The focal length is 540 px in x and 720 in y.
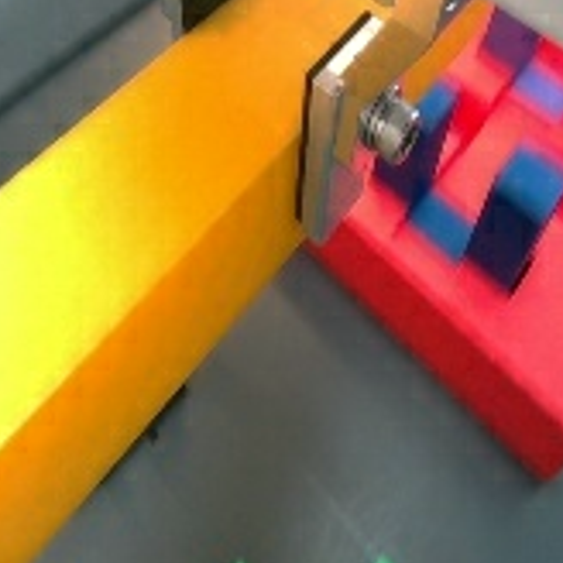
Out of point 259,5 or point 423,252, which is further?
point 423,252

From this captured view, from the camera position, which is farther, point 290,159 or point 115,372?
point 290,159

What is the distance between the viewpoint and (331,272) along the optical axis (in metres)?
0.395

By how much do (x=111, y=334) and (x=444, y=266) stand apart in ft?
0.913

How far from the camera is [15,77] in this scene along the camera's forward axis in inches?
17.79

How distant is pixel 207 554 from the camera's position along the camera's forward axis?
0.311 metres

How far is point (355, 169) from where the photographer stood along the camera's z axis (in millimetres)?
143

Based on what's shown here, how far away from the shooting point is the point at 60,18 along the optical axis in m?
0.470

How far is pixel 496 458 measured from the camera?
1.132 feet

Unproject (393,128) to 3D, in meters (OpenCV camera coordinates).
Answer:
(0.025, -0.026, 0.121)

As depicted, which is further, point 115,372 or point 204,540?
point 204,540

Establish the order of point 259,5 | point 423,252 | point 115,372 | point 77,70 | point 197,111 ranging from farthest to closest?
point 77,70
point 423,252
point 259,5
point 197,111
point 115,372

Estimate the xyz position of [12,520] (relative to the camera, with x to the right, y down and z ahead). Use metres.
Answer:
(-0.056, 0.037, 0.108)

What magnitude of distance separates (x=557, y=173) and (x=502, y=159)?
0.310ft

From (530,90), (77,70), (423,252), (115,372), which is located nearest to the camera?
(115,372)

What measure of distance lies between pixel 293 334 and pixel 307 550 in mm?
107

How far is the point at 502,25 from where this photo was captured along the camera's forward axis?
0.399 metres

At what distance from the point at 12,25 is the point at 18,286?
42.2 centimetres

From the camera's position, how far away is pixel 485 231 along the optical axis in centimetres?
31.6

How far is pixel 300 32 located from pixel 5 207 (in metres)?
0.089

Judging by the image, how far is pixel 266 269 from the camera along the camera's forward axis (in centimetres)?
15.6

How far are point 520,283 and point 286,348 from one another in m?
0.149

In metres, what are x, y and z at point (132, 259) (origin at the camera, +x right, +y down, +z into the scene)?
(-0.032, -0.004, 0.114)
